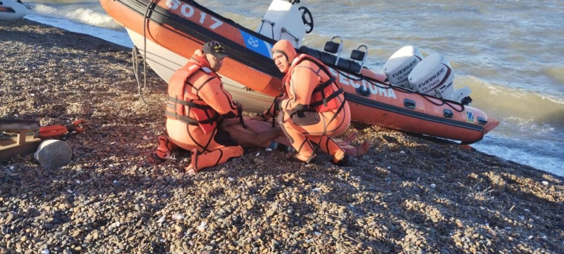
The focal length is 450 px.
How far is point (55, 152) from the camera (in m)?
3.000
